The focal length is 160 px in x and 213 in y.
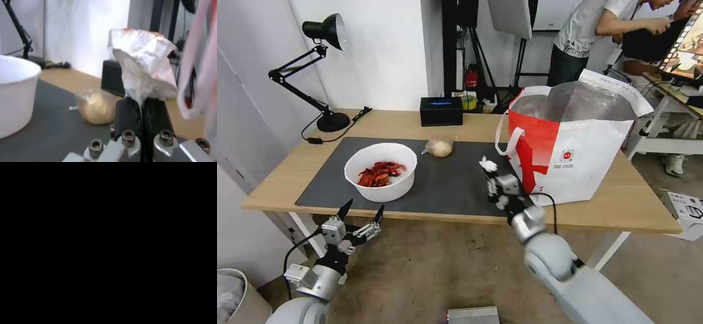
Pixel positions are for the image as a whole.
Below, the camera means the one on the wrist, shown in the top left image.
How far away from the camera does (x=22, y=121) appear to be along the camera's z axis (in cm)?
36.1

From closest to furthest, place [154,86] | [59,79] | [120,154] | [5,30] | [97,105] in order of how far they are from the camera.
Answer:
1. [120,154]
2. [154,86]
3. [97,105]
4. [59,79]
5. [5,30]

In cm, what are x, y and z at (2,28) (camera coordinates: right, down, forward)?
(-74.9, -27.9, 125.3)

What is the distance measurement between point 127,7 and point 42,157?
61.9cm

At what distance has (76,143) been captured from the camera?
1.148 ft

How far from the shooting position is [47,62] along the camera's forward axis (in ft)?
3.25

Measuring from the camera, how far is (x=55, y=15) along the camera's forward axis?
3.304 ft

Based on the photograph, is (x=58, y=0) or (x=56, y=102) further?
(x=58, y=0)

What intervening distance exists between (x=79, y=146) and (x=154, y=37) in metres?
0.28

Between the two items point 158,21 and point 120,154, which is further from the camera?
point 158,21

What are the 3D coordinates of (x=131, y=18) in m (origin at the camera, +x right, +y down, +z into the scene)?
(0.115, -0.227, 0.807)

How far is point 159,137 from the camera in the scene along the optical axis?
9.1 centimetres

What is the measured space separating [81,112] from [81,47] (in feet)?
1.75

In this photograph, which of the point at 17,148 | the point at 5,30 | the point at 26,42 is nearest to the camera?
the point at 17,148

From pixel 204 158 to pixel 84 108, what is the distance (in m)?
0.37

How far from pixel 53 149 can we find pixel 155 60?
11.05 inches

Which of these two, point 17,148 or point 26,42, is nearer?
point 17,148

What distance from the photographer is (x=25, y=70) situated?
42.9cm

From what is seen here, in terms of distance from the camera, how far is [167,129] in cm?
9.6

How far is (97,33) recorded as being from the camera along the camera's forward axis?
859 mm

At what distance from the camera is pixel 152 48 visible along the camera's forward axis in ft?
0.36

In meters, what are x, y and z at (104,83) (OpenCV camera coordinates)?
(-0.017, 0.008, 0.662)

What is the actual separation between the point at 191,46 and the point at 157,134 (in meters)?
0.18
